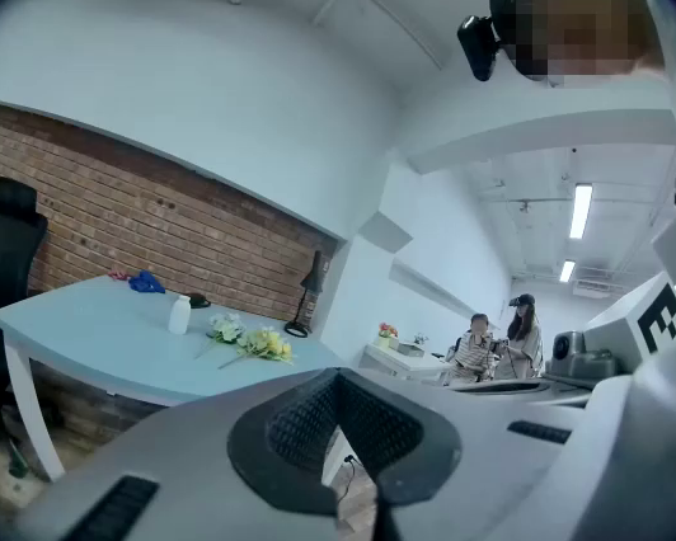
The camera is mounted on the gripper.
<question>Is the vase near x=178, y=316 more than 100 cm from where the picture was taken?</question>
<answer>no</answer>
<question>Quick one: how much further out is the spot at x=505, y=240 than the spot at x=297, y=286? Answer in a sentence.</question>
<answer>The spot at x=505, y=240 is farther by 191 cm.</answer>
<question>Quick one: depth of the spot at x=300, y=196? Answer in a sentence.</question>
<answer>It's 110 cm away.</answer>
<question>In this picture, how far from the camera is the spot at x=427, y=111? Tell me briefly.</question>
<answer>Around 124 cm.</answer>
